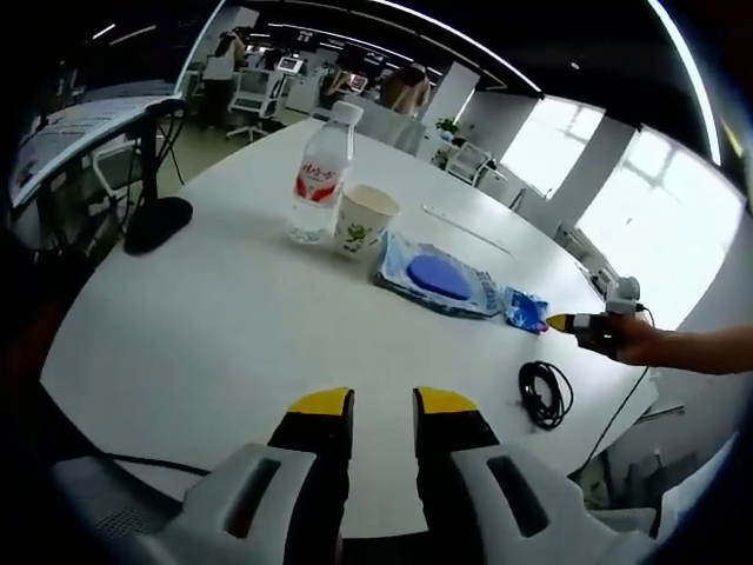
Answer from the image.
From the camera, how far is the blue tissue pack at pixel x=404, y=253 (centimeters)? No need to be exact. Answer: 36 centimeters or so.
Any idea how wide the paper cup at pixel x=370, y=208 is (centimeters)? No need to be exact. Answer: 6 centimeters, roughly.
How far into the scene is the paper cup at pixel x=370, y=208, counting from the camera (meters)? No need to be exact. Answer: I'd say 0.26 meters.
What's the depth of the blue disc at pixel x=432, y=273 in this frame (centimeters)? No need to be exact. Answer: Around 35 centimeters.
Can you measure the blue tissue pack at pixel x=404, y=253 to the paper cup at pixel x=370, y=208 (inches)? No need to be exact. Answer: I'd say 4 inches.
